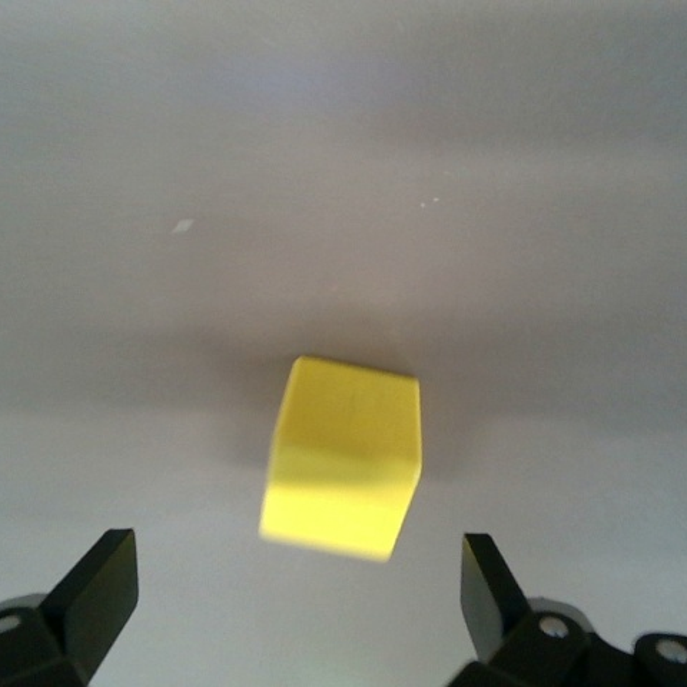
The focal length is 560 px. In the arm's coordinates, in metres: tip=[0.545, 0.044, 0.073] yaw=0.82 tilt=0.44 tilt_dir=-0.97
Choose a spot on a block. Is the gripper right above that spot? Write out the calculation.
Block: pixel (345, 444)
Going straight down, the gripper lands at: (316, 479)
Gap right in the image ≈ 0.010 m
Gap up in the image ≈ 0.010 m
Image right, in the arm's axes = (cos(yaw), sin(yaw)) = (cos(0.82), sin(0.82)) = (0.682, 0.731)
Image up, in the arm's axes = (-sin(yaw), cos(yaw)) = (-0.731, 0.682)
Move = gap right · image right + gap up · image up = 0.010 · (0.682, 0.731) + 0.010 · (-0.731, 0.682) = (0.000, 0.014) m
Goal = tip + move = (0.545, 0.044) + (0.000, 0.014) = (0.545, 0.058) m
Distance to move = √(0.000² + 0.014²) = 0.014 m
Lined up (within 0.02 m)? 0.014 < 0.02, so yes
